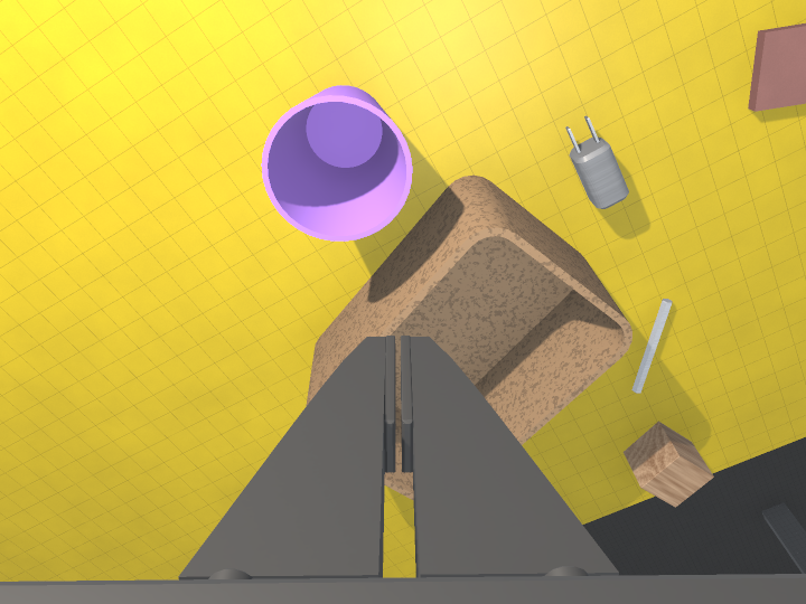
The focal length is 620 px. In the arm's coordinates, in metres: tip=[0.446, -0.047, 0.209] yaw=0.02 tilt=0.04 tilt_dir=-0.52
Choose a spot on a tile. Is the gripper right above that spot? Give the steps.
Tile: pixel (779, 68)
Spot straight below the gripper: (383, 115)
Error right in the image ≈ 0.242 m
Error up in the image ≈ 0.007 m
Image right, in the arm's axes = (cos(yaw), sin(yaw)) = (cos(0.02), sin(0.02)) = (1.000, 0.020)
Image up, in the arm's axes = (-sin(yaw), cos(yaw)) = (-0.020, 1.000)
Move = error right · image right + error up · image up = 0.242 · (1.000, 0.020) + 0.007 · (-0.020, 1.000) = (0.242, 0.012) m
Target = tip + move = (0.446, -0.047) + (0.242, 0.012) = (0.688, -0.035) m
Length of the move = √(0.242² + 0.012²) = 0.242 m
Lined up (within 0.02 m)? 0.242 ≥ 0.02, so no
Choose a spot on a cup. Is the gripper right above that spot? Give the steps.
Cup: pixel (337, 166)
Spot straight below the gripper: (383, 115)
Error right in the image ≈ -0.030 m
Error up in the image ≈ -0.050 m
Image right, in the arm's axes = (cos(yaw), sin(yaw)) = (cos(0.02), sin(0.02)) = (1.000, 0.020)
Image up, in the arm's axes = (-sin(yaw), cos(yaw)) = (-0.020, 1.000)
Move = error right · image right + error up · image up = -0.030 · (1.000, 0.020) + (-0.050) · (-0.020, 1.000) = (-0.029, -0.051) m
Target = tip + move = (0.446, -0.047) + (-0.029, -0.051) = (0.417, -0.098) m
Length of the move = √((-0.029)² + (-0.051)²) = 0.059 m
Lined up (within 0.02 m)? 0.059 ≥ 0.02, so no
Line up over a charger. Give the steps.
Charger: pixel (598, 170)
Spot straight below the gripper: (383, 115)
Error right in the image ≈ 0.133 m
Error up in the image ≈ -0.049 m
Image right, in the arm's axes = (cos(yaw), sin(yaw)) = (cos(0.02), sin(0.02)) = (1.000, 0.020)
Image up, in the arm's axes = (-sin(yaw), cos(yaw)) = (-0.020, 1.000)
Move = error right · image right + error up · image up = 0.133 · (1.000, 0.020) + (-0.049) · (-0.020, 1.000) = (0.134, -0.046) m
Target = tip + move = (0.446, -0.047) + (0.134, -0.046) = (0.580, -0.093) m
Length of the move = √(0.134² + (-0.046)²) = 0.142 m
Lined up already (within 0.02 m)? 0.142 ≥ 0.02, so no
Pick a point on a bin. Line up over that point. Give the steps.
Bin: pixel (486, 310)
Spot straight below the gripper: (383, 115)
Error right in the image ≈ 0.075 m
Error up in the image ≈ -0.163 m
Image right, in the arm's axes = (cos(yaw), sin(yaw)) = (cos(0.02), sin(0.02)) = (1.000, 0.020)
Image up, in the arm's axes = (-sin(yaw), cos(yaw)) = (-0.020, 1.000)
Move = error right · image right + error up · image up = 0.075 · (1.000, 0.020) + (-0.163) · (-0.020, 1.000) = (0.078, -0.162) m
Target = tip + move = (0.446, -0.047) + (0.078, -0.162) = (0.524, -0.209) m
Length of the move = √(0.078² + (-0.162)²) = 0.180 m
Lined up already (within 0.02 m)? 0.180 ≥ 0.02, so no
